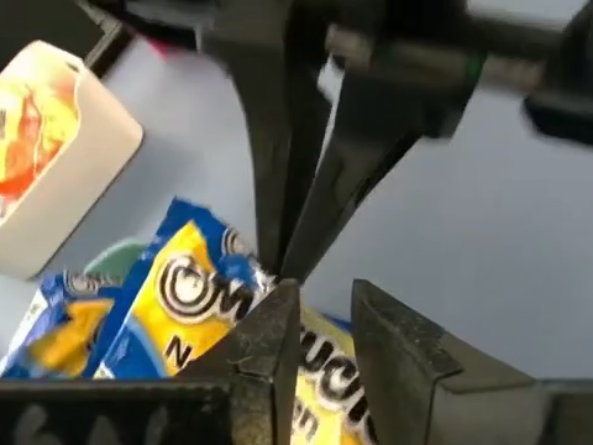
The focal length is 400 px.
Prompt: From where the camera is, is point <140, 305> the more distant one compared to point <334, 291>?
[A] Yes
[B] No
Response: B

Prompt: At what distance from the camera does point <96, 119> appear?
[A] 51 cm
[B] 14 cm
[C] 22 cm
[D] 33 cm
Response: D

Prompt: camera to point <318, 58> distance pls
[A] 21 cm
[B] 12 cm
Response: B

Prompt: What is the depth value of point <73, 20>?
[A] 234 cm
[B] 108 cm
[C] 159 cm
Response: A

